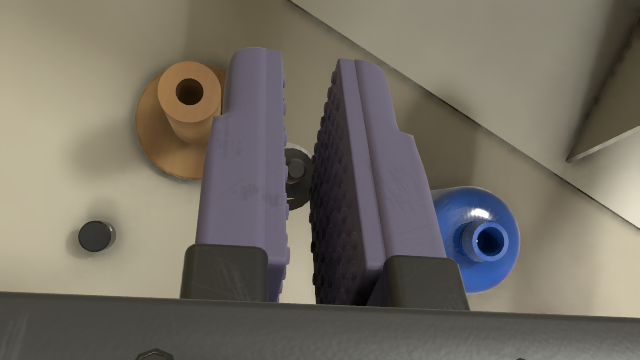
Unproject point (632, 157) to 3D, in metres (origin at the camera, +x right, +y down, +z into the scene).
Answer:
(0.198, -0.014, 0.358)

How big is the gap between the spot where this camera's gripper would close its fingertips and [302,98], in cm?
19.8

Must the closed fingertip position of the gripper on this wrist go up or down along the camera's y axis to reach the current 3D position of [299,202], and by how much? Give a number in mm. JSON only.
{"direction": "down", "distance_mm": 20}

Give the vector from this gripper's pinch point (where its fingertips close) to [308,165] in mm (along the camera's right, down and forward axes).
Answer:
(3, 10, 5)

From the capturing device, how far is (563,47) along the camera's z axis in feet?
1.162

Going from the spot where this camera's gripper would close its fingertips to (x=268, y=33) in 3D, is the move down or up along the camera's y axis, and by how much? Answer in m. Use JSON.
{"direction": "up", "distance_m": 0.070}

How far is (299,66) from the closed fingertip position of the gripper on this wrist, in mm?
203

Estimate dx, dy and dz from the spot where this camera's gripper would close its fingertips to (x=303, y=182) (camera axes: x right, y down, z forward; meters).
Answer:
(0.001, 0.014, 0.005)

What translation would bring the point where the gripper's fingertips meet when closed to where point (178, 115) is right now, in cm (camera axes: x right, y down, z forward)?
(-5.4, -1.3, 10.5)

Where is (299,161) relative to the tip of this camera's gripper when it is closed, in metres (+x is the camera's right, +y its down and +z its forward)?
(0.001, 0.010, -0.005)

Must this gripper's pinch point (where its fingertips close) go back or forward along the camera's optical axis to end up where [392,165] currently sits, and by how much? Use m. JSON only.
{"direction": "back", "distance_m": 0.033}

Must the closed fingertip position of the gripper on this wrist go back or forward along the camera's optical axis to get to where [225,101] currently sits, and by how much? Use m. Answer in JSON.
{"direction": "back", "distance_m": 0.026}

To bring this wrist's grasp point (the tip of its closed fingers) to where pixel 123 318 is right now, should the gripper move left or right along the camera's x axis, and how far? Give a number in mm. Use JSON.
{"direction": "left", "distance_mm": 17}

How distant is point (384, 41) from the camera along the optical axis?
33.4 centimetres

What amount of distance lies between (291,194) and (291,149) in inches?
0.42

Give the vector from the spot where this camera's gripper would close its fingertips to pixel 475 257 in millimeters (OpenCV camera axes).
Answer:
(75, 48, 121)

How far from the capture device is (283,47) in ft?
1.068

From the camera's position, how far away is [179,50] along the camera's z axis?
0.315 meters

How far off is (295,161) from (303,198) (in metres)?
0.024
